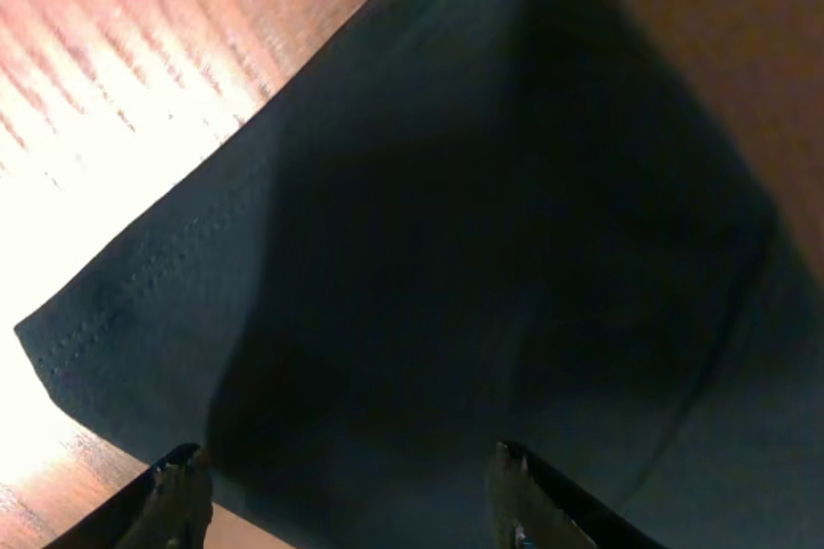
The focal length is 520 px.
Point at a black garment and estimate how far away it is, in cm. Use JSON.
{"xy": [439, 276], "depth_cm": 11.5}
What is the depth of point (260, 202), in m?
0.11
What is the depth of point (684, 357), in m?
0.12
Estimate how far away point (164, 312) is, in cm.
11.9
